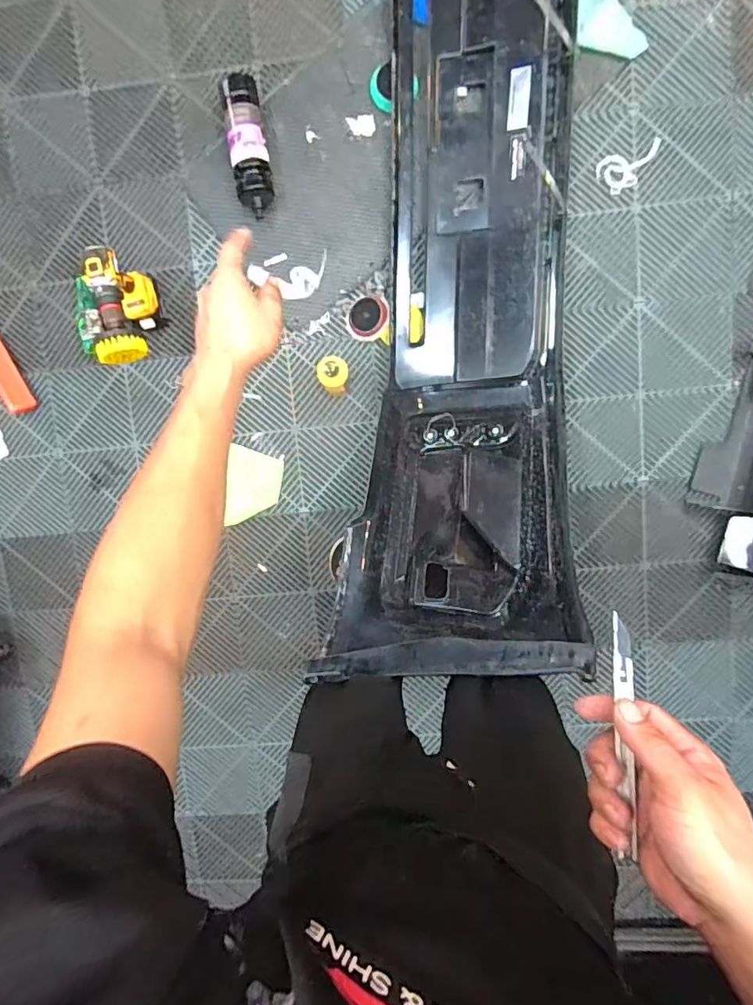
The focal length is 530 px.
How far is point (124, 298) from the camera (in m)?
1.049
